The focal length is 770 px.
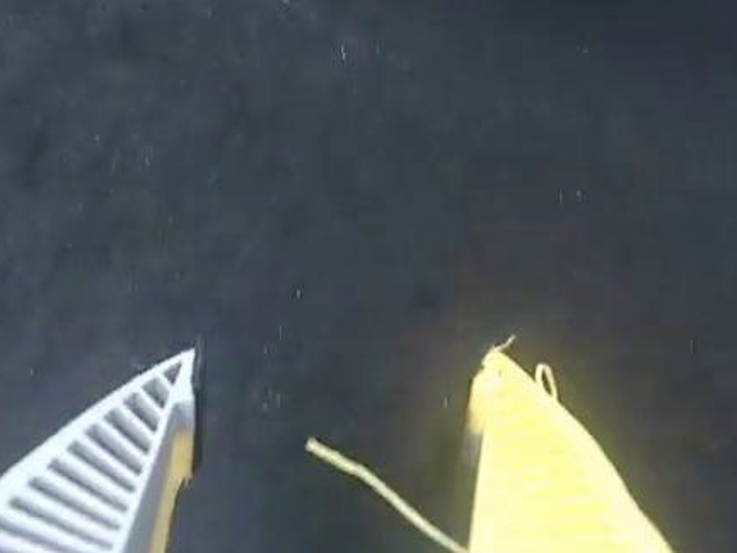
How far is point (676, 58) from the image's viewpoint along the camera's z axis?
30.4cm

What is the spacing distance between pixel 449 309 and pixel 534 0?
0.14 meters

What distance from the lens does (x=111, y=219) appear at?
22.7 cm

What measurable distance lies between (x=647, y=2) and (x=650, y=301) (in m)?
0.13

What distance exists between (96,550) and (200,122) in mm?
182

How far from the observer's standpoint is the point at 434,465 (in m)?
0.22

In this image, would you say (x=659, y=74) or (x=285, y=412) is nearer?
(x=285, y=412)

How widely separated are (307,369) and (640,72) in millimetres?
173

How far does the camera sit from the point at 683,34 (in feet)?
1.01

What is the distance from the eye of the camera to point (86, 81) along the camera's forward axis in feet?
0.80

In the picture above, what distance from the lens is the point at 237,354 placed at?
0.725ft

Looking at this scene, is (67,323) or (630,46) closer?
(67,323)

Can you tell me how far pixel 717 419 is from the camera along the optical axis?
248mm

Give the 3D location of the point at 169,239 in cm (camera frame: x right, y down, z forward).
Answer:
(-6.1, -1.1, 23.1)

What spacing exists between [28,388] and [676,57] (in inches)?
10.16

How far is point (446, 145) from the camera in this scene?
26.4 cm

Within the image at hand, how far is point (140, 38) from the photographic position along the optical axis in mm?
254

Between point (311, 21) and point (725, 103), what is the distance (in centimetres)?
15.8

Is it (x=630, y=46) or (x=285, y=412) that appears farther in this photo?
(x=630, y=46)

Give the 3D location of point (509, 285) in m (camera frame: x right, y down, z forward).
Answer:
(0.044, 0.003, 0.249)

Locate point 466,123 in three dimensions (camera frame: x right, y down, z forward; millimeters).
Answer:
(34, -53, 270)
